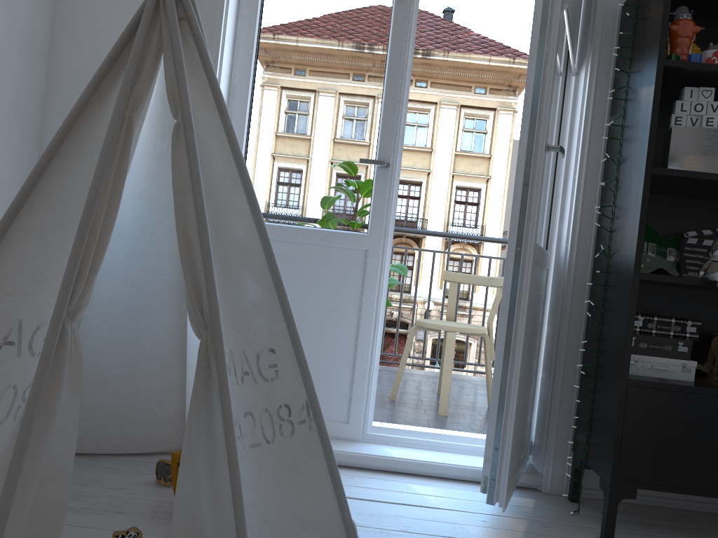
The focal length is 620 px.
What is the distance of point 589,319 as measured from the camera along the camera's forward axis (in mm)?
2074

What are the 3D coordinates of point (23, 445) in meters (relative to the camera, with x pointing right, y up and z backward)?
(-0.58, -0.29, -1.07)

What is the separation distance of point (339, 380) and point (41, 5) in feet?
5.48

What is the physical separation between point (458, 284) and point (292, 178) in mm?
2288

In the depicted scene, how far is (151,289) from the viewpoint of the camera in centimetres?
182

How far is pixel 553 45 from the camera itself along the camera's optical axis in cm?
172

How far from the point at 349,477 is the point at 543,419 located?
2.32ft

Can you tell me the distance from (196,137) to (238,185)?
0.15 m

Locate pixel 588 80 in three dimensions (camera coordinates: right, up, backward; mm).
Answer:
(784, 663, -2124)

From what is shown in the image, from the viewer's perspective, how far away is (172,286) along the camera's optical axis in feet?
6.09

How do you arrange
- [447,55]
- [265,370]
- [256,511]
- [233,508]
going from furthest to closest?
1. [447,55]
2. [265,370]
3. [256,511]
4. [233,508]

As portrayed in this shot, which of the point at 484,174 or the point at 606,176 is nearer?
the point at 606,176

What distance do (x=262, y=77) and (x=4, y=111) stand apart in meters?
0.87

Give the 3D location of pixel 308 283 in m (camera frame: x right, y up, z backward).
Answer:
(-0.19, -0.03, -2.31)

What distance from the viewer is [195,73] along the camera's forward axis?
4.98ft

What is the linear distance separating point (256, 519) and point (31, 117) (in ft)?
5.37

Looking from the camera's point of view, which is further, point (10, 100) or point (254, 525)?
point (10, 100)

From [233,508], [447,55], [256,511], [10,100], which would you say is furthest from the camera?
[447,55]

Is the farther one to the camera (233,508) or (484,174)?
(484,174)

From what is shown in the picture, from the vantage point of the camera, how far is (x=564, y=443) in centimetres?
213

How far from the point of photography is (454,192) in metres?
24.5

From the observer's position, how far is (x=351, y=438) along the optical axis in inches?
91.0

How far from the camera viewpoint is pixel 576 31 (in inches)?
83.4
